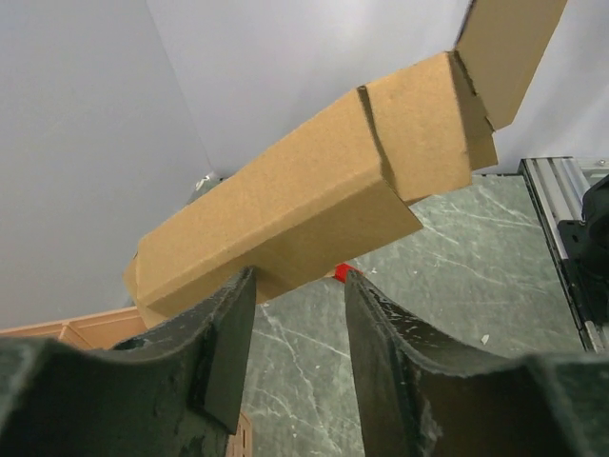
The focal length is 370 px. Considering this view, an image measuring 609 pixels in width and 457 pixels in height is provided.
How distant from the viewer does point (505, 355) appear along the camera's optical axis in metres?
0.493

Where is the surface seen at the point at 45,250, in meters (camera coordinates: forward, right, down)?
(0.527, -0.370, 0.028)

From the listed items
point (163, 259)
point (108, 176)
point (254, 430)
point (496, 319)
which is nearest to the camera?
point (163, 259)

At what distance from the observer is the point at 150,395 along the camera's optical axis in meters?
0.060

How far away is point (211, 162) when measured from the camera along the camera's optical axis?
0.932 meters

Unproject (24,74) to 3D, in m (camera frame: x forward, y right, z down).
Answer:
(0.488, -0.370, -0.207)

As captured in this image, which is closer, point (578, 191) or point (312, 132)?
point (312, 132)

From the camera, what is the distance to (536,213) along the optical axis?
2.168ft

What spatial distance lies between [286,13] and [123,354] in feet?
2.342

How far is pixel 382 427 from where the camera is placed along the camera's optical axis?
87mm

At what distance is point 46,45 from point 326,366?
0.596 meters

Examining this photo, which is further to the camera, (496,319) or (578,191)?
(578,191)

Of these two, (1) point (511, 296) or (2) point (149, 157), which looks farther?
(2) point (149, 157)

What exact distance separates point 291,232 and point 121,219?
2.058ft

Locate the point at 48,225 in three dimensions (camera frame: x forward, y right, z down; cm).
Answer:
(52.9, -36.7, -0.8)

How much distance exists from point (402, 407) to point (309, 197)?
70 mm

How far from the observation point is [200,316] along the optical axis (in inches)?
3.80

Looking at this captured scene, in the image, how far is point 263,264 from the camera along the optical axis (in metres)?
0.146

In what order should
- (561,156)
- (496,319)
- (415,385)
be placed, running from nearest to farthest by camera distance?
(415,385)
(496,319)
(561,156)

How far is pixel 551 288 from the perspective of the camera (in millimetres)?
552

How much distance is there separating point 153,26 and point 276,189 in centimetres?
74.5

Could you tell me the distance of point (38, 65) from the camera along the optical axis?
50.5cm

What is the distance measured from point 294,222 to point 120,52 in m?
0.676
